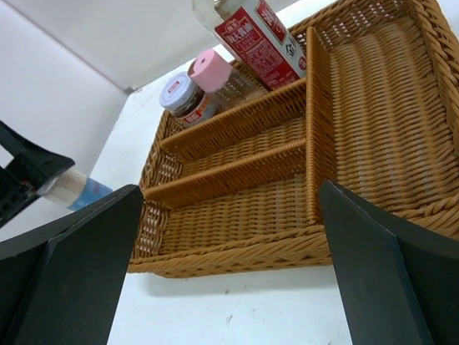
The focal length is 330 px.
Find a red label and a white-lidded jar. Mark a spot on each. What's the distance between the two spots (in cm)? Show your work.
Red label: pixel (240, 32), depth ≈ 32.3 cm
White-lidded jar: pixel (183, 98), depth ≈ 44.0 cm
Gap across the image ≈ 9.1 cm
Depth gap = 44.0 - 32.3 = 11.7 cm
Straight-line distance = sqrt(gap across the image^2 + depth gap^2) = sqrt(9.1^2 + 11.7^2) = 14.8 cm
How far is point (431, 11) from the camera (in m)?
0.287
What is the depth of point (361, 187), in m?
0.298
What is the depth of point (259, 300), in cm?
31.3
